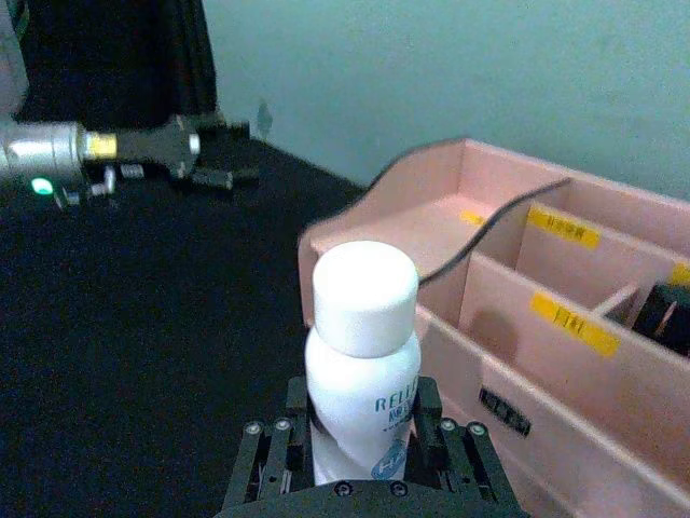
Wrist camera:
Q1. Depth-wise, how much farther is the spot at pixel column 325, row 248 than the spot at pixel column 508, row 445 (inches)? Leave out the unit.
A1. 4.3

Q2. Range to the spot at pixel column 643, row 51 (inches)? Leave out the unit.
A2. 13.0

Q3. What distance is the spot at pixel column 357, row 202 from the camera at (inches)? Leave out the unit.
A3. 14.0

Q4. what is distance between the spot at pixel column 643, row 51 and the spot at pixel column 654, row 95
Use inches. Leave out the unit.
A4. 1.4

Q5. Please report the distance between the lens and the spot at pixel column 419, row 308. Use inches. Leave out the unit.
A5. 10.1

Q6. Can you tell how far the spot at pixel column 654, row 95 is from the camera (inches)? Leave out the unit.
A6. 13.2

